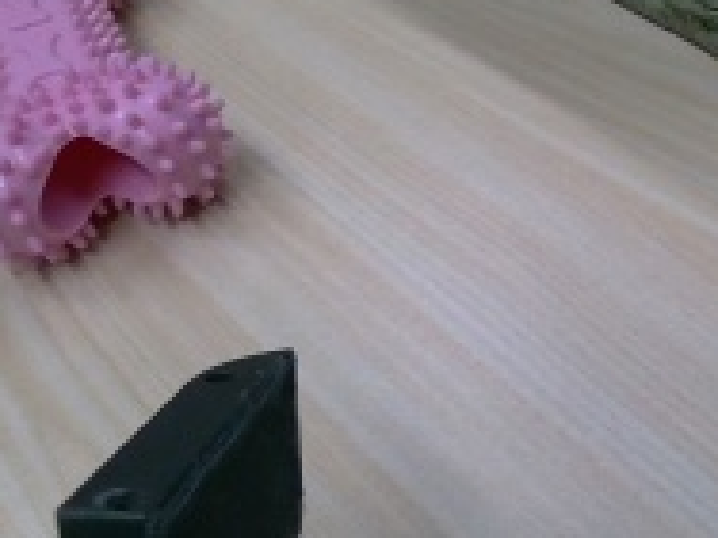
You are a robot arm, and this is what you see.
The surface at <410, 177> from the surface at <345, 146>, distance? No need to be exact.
around 2cm
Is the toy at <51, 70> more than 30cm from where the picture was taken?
no
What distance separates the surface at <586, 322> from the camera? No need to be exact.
around 16cm
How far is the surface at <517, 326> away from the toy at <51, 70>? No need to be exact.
around 11cm
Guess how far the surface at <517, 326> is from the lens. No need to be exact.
around 16cm
